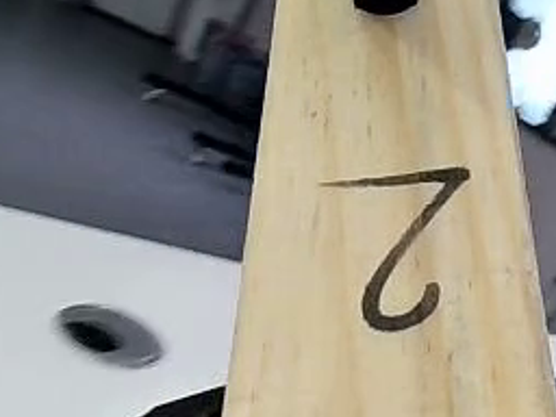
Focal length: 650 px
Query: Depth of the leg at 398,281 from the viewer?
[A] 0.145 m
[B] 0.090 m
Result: [B]
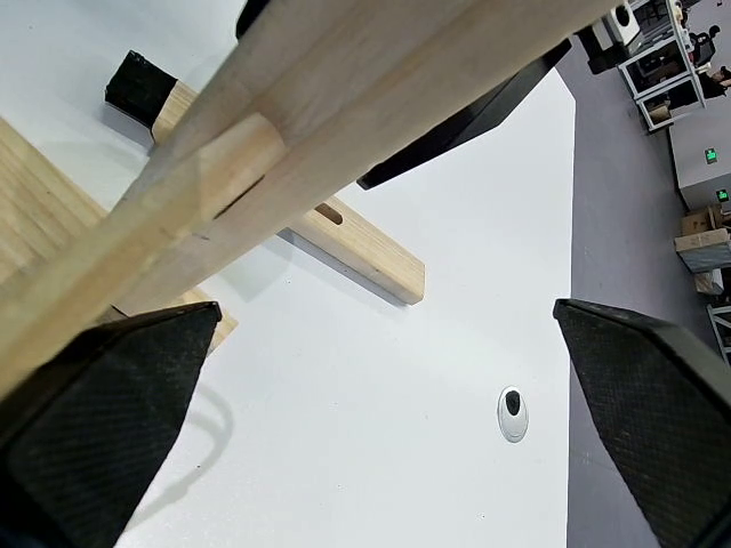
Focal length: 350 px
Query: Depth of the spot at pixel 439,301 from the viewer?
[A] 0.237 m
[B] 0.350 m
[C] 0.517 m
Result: [B]
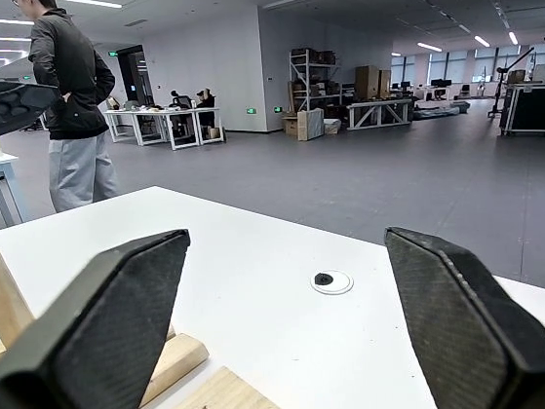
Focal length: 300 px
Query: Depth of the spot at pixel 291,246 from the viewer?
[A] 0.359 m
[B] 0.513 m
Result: [B]
